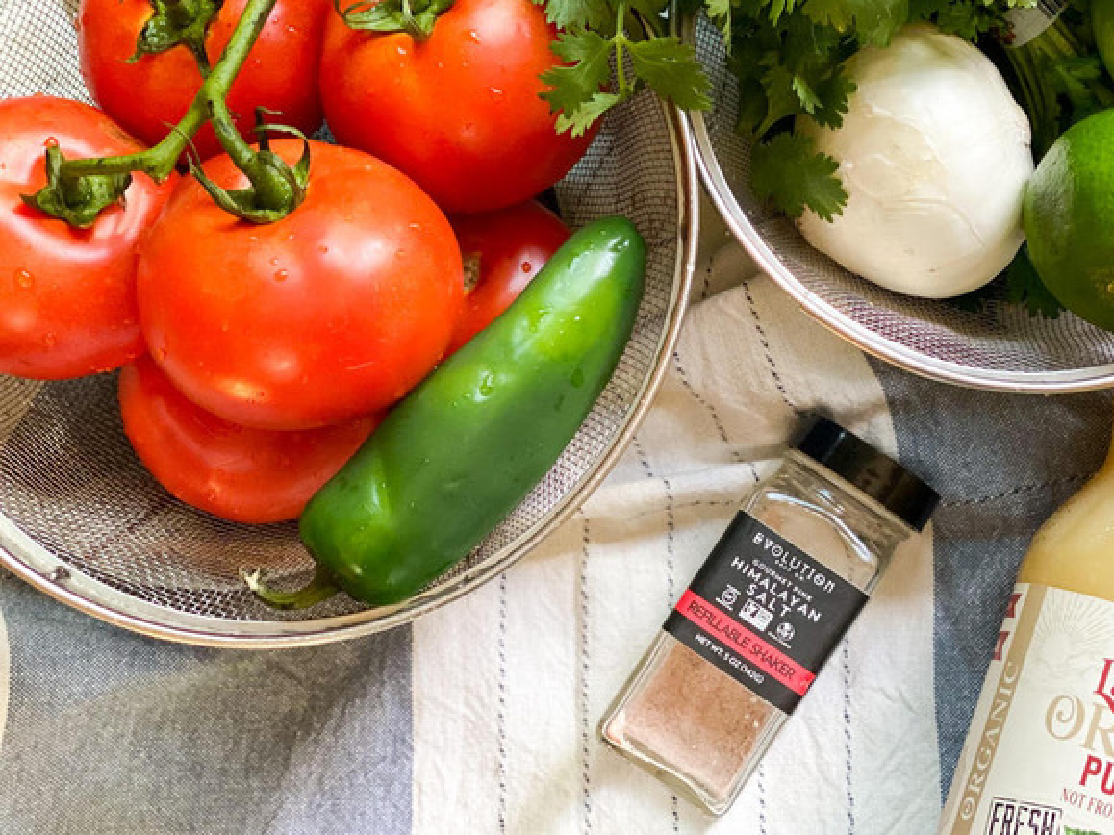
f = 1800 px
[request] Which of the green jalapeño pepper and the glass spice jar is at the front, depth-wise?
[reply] the green jalapeño pepper
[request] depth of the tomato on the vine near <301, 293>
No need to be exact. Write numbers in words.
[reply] forty centimetres
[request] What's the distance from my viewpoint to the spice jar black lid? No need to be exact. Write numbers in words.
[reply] fifty-one centimetres
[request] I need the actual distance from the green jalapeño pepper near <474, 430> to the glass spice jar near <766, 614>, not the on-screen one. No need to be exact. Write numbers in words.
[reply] twelve centimetres
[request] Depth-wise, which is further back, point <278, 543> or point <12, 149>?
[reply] point <278, 543>
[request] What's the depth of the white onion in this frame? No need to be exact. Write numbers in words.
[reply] forty-five centimetres
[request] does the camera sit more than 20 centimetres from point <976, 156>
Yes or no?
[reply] yes
